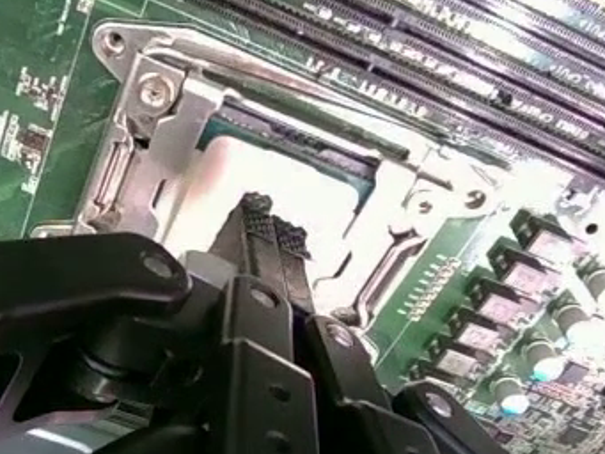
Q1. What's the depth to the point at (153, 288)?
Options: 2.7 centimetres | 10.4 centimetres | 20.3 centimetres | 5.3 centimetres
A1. 10.4 centimetres

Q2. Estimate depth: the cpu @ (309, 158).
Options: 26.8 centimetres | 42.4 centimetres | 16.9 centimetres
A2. 16.9 centimetres

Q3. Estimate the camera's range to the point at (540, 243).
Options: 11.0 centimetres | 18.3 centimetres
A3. 18.3 centimetres

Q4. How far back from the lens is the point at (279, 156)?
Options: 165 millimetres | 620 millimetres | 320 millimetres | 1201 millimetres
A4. 165 millimetres

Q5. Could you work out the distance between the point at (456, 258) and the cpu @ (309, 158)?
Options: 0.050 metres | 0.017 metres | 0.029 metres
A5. 0.050 metres

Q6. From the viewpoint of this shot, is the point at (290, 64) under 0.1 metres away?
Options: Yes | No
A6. No

